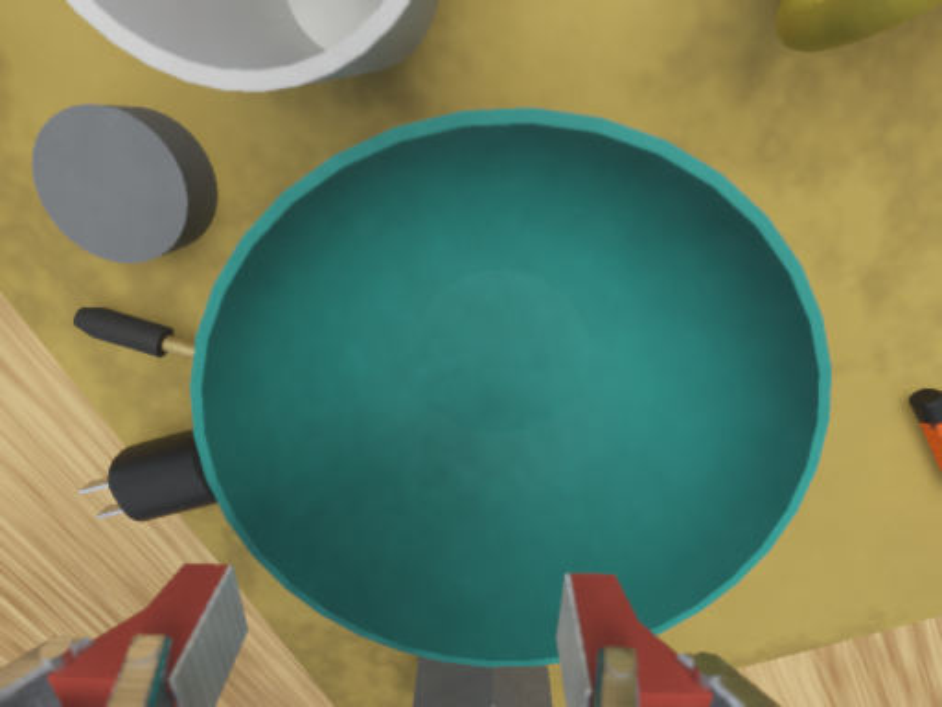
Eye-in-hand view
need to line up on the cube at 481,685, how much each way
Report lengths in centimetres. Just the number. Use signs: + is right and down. (1.9, 13.1)
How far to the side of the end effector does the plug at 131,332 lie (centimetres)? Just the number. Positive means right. -11.1
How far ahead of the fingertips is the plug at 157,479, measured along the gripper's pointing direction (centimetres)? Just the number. 7.8
